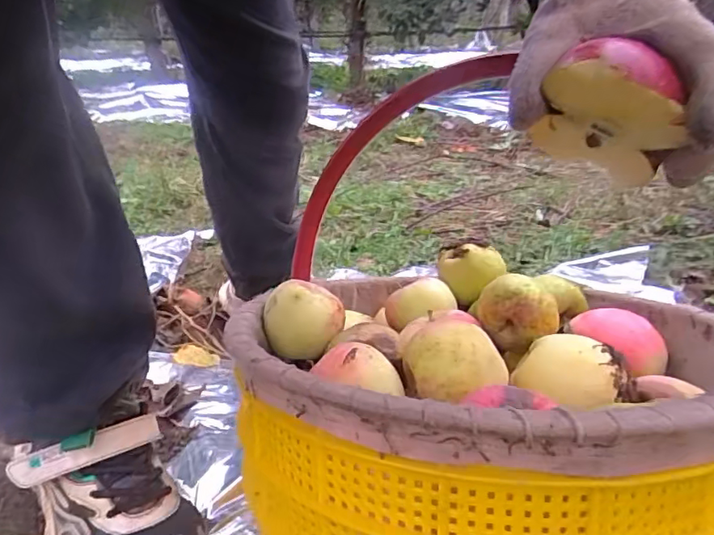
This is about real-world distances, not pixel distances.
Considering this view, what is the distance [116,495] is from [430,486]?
0.260m

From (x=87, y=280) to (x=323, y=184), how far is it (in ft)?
0.726

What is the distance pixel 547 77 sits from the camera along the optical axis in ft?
0.949

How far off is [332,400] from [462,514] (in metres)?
0.080

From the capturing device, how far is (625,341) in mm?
442

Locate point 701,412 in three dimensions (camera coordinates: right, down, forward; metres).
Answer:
(0.146, 0.062, 0.237)

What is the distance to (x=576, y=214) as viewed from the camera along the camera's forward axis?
1.388 metres

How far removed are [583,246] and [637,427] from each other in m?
1.012

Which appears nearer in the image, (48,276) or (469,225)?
(48,276)

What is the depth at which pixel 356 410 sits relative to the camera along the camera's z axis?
251mm

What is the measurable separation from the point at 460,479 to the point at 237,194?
51.7 centimetres

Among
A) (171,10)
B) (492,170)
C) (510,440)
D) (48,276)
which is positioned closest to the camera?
(510,440)

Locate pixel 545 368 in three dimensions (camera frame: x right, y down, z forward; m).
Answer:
(0.125, 0.068, 0.368)

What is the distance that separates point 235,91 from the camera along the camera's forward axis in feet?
1.949

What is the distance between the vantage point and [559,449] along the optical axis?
23.3 cm

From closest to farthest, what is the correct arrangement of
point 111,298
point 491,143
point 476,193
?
point 111,298 → point 476,193 → point 491,143

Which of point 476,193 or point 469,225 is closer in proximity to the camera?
point 469,225

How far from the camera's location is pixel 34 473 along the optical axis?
37.8 centimetres

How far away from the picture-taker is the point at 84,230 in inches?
14.19

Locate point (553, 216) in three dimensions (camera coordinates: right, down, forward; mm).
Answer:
(484, -125, 1361)

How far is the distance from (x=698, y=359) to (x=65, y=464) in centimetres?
46.4

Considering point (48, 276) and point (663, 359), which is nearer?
point (48, 276)

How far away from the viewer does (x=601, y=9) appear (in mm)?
300
